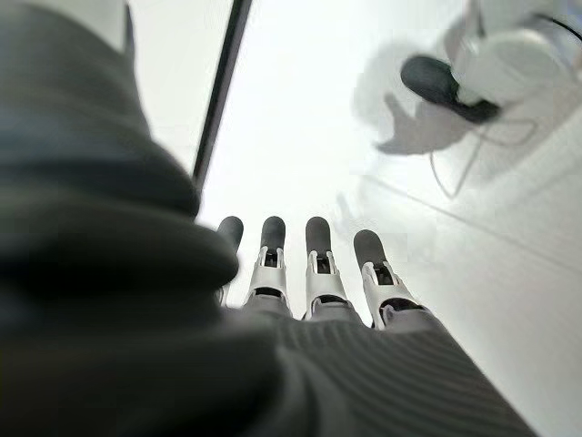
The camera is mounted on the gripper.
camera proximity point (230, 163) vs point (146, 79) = point (146, 79)
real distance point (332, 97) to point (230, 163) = 31.2 centimeters
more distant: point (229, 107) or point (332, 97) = point (229, 107)
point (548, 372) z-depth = 50.8 centimeters
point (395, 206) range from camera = 58.6 centimeters
